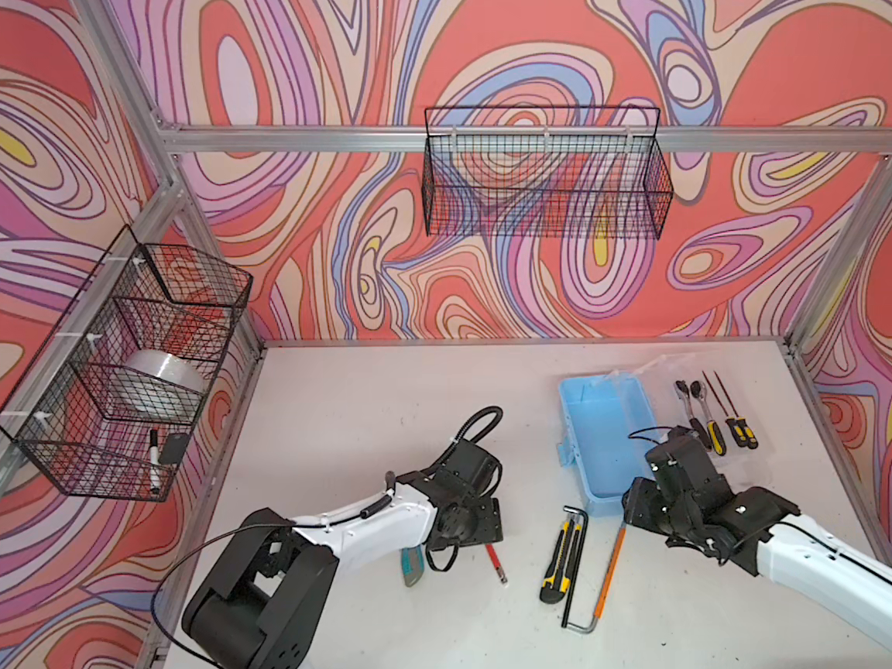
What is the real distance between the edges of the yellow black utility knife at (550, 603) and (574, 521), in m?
0.138
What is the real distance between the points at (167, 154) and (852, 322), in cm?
125.7
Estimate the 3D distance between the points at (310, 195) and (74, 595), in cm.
71.1
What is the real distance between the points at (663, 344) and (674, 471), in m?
0.659
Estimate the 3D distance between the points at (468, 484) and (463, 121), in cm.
59.8
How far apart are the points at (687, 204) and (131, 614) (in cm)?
114.5
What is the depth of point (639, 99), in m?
0.910
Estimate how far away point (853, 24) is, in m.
0.825
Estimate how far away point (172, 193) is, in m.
0.941
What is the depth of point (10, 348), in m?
0.658
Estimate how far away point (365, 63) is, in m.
0.859
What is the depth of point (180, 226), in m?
0.998
